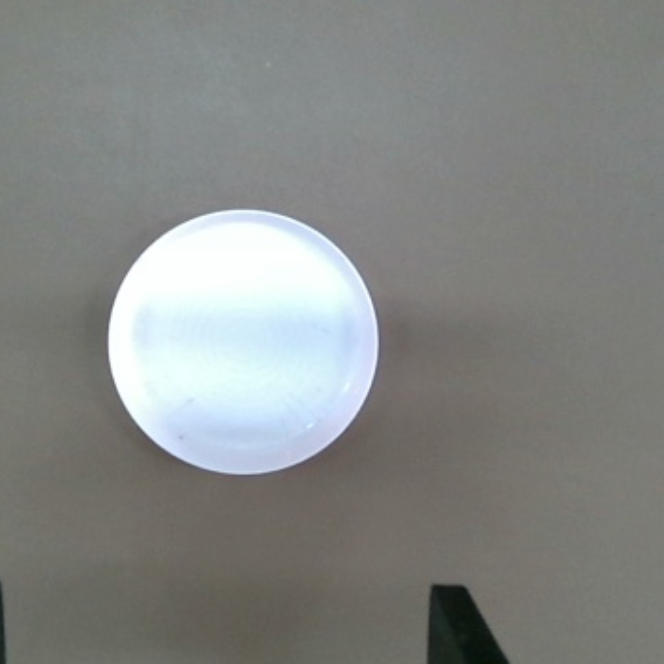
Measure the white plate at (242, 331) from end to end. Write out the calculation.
Actual size: about 18.5 cm
Endpoints: (109, 342), (377, 342)
Size in pixels = 377 - 109 = 268 px
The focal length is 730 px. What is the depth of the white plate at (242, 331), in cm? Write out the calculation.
Distance from the camera = focal length * actual size / size in pixels = 730 * 18.5 / 268 = 50.4 cm
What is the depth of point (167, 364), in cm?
51.2
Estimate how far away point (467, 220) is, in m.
0.503
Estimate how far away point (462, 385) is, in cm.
52.4
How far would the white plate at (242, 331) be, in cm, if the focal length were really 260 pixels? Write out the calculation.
Distance from the camera = focal length * actual size / size in pixels = 260 * 18.5 / 268 = 17.9 cm
